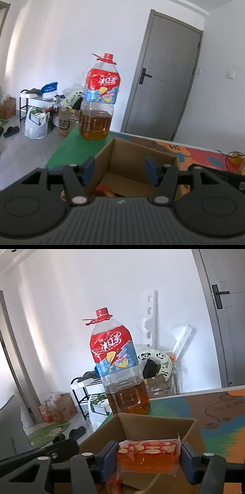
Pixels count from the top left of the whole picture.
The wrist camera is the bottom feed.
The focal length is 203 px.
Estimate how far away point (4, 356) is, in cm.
224.6
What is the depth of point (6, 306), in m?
2.022
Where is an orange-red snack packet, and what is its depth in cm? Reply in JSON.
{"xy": [147, 457], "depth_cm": 12.1}
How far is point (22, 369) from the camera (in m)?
2.326
